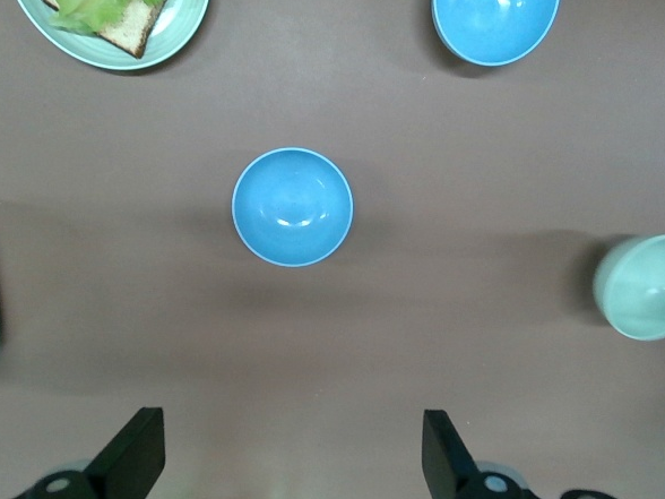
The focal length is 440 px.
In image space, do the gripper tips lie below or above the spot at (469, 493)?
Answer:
In the shot, the gripper tips are above the spot at (469, 493).
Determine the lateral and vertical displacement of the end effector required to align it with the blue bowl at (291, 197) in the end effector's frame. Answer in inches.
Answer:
Shift 1.1 in to the left and 3.8 in up.
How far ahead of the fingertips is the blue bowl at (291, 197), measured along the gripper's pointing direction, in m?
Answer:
About 0.366 m.
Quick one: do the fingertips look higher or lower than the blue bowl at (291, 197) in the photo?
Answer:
The fingertips are lower in the photo.
